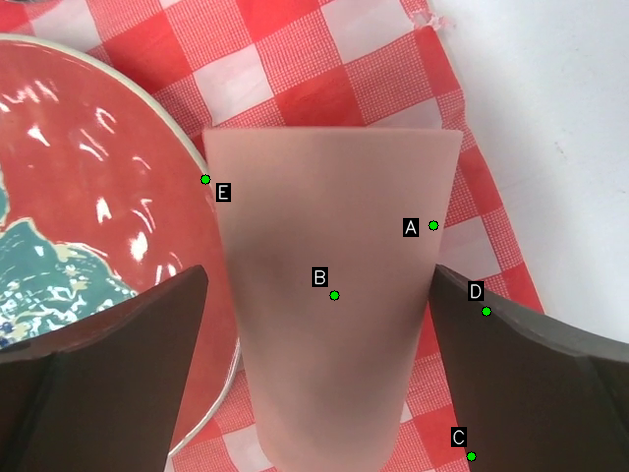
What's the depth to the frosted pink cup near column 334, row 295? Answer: approximately 4.5 in
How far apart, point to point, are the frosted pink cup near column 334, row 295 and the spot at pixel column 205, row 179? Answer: approximately 3.3 in
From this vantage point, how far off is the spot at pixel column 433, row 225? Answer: approximately 4.8 in
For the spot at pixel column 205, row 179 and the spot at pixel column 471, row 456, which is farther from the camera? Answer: the spot at pixel column 205, row 179
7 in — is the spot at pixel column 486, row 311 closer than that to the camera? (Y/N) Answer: Y
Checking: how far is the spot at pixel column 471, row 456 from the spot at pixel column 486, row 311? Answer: approximately 1.8 in
